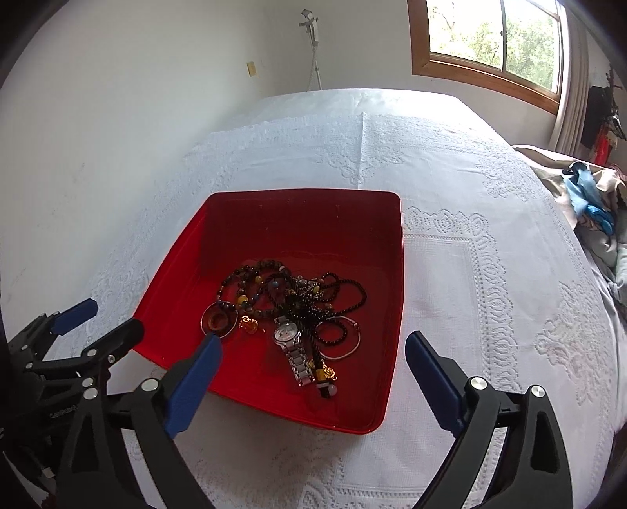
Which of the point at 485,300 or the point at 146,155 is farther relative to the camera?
the point at 146,155

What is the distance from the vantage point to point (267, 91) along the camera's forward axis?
47.03 inches

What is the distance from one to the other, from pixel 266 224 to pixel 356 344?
19.3 centimetres

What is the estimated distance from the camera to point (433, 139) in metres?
0.452

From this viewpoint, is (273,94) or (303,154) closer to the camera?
(303,154)

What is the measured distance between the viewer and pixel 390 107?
2.036 feet

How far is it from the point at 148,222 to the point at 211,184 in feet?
0.545

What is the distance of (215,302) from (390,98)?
891 millimetres

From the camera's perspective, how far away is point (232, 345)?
0.238m

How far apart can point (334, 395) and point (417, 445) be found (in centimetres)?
9.1

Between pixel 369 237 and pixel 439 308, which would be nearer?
pixel 439 308

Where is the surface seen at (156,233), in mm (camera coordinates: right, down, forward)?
(-307, -66, 397)

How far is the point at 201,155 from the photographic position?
1.947 feet

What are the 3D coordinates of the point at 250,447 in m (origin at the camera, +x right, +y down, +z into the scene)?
(-0.057, 0.165, 0.170)

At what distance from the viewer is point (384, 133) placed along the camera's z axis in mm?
488

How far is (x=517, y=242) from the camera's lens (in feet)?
0.822

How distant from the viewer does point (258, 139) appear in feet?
1.880

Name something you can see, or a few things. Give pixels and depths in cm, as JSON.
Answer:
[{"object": "red tray", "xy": [270, 219], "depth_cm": 30.8}, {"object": "jewelry", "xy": [290, 313], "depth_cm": 23.5}]
